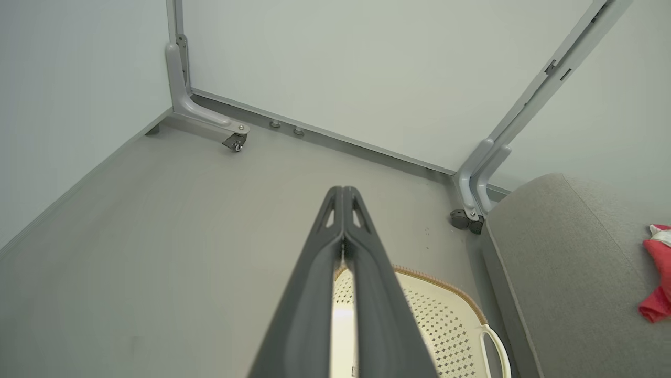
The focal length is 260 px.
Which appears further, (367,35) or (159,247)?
(367,35)

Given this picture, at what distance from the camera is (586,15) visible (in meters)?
0.58

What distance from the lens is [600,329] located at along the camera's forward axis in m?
0.38

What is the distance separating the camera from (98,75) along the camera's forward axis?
0.45 m

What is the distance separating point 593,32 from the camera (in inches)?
23.53

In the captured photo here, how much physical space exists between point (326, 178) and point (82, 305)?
2.012 feet

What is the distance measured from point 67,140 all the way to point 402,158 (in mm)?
849

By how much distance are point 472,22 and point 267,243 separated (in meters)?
0.73

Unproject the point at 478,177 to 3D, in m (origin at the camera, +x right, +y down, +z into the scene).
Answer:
(0.496, -0.010, 0.889)

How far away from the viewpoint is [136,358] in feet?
1.31

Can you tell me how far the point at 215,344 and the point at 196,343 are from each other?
0.03 meters

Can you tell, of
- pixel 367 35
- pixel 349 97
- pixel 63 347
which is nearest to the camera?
pixel 63 347

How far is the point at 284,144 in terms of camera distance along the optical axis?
877 millimetres

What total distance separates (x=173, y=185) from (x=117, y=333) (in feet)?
1.11

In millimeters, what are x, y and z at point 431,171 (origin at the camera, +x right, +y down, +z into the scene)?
(377, -34, 1012)

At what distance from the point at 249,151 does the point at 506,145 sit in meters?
0.82

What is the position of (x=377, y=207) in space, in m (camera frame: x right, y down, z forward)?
(0.127, 0.083, 0.791)

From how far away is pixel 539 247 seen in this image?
20.87 inches

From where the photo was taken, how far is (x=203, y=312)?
47.3cm

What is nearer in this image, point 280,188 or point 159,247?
point 159,247

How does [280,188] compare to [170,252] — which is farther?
[280,188]

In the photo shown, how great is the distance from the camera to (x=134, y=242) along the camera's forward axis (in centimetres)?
52.0

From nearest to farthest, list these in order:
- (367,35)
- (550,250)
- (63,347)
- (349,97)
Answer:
(63,347)
(550,250)
(367,35)
(349,97)
